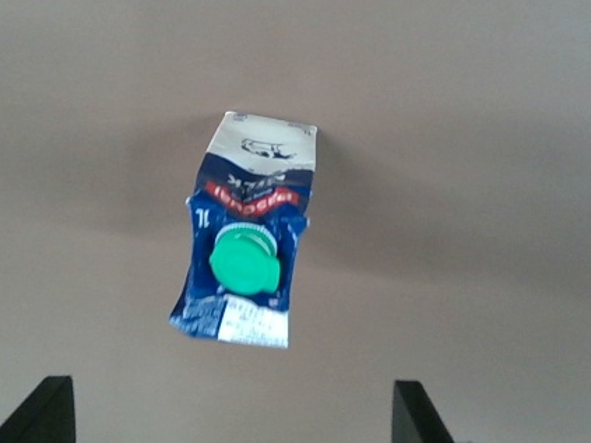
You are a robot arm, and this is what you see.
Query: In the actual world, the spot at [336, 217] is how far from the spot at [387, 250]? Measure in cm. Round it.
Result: 5
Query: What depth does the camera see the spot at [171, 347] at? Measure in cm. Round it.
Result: 52
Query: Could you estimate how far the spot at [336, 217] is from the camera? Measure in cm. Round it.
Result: 46
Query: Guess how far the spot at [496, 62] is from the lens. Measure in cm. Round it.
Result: 40
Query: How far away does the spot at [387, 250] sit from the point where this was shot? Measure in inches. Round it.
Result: 19
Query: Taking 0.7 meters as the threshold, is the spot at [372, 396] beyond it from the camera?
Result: No.
